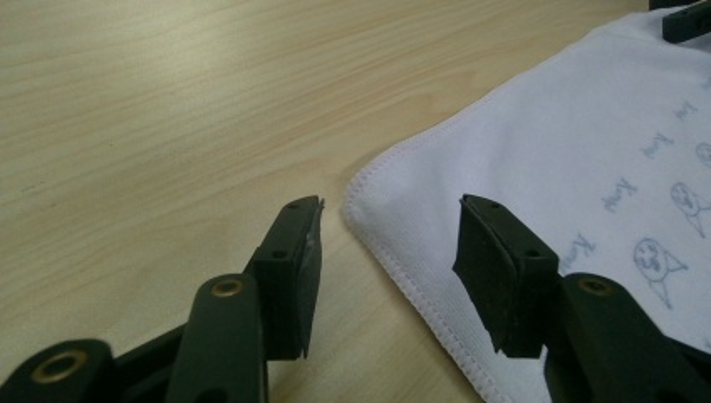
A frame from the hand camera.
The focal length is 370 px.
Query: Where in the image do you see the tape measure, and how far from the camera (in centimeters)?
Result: I don't see a tape measure.
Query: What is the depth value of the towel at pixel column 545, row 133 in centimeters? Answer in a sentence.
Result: The distance from the camera to the towel at pixel column 545, row 133 is 19.7 cm.
